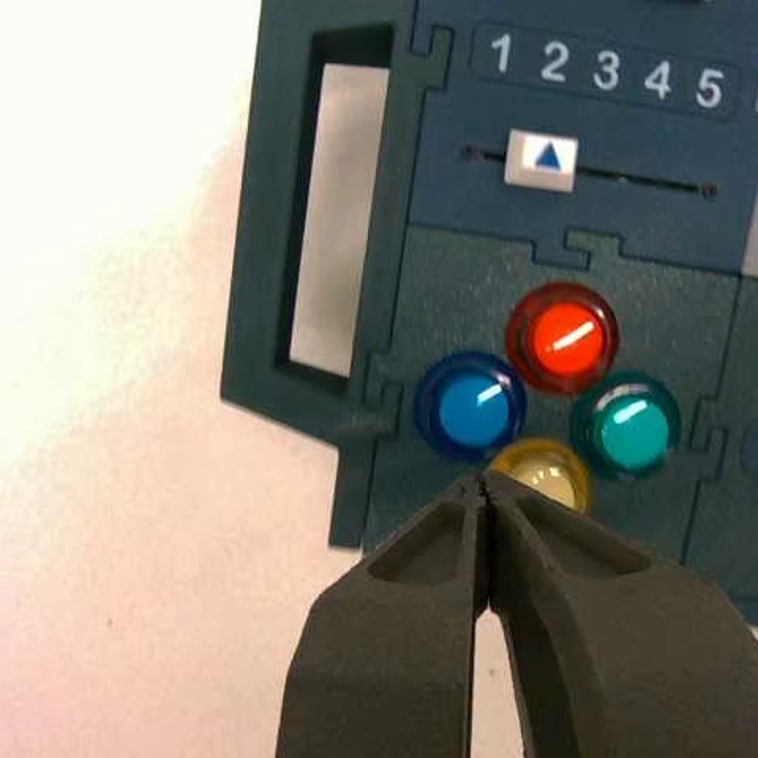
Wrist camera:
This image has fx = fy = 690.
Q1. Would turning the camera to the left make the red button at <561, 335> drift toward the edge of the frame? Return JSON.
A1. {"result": "yes"}

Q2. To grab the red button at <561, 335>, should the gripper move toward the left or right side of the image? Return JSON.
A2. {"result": "right"}

